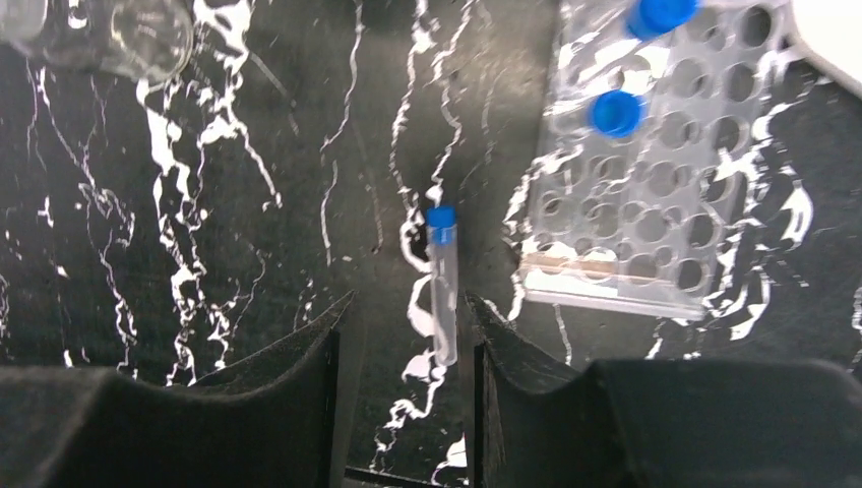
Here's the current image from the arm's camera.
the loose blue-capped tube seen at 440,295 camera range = 23.1 cm.
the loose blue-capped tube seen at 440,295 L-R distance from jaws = 1.3 cm right.
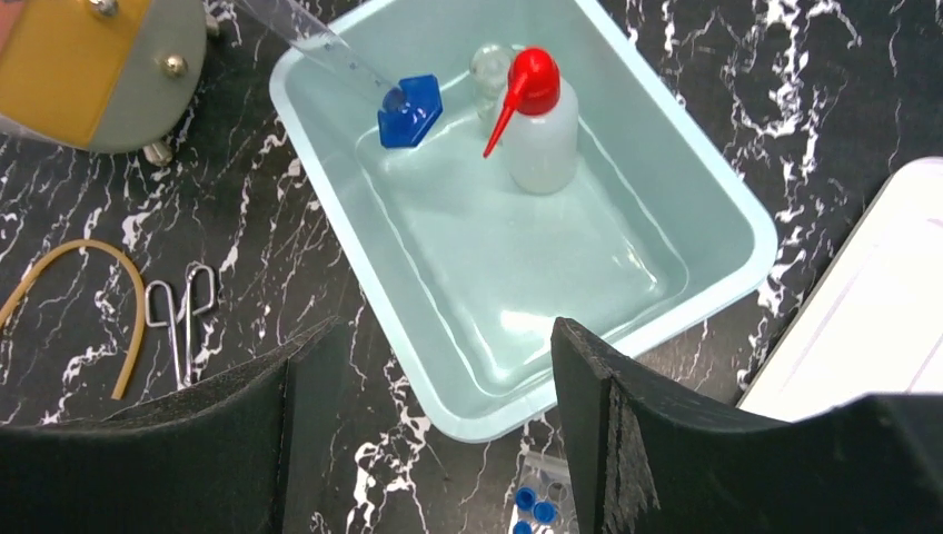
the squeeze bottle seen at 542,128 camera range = 32.8 cm.
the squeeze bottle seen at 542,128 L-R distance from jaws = 5.8 cm right.
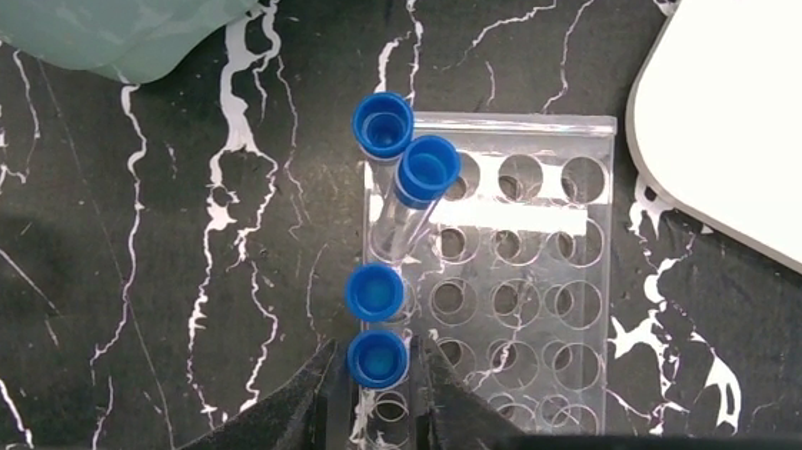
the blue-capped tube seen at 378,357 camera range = 13.7 cm.
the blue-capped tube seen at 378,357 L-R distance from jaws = 0.1 cm right.
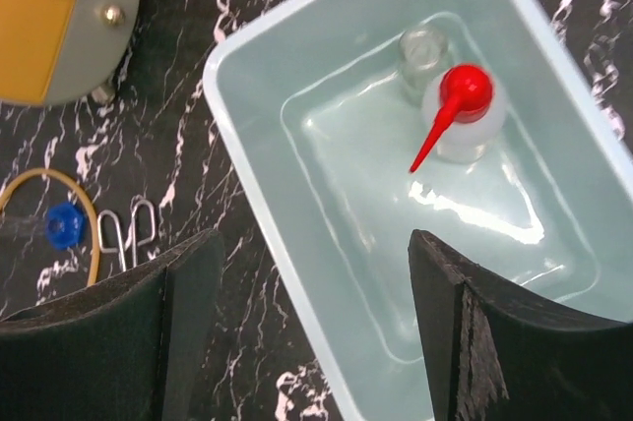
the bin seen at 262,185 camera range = 28.9 cm.
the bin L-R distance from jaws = 4.0 cm left.
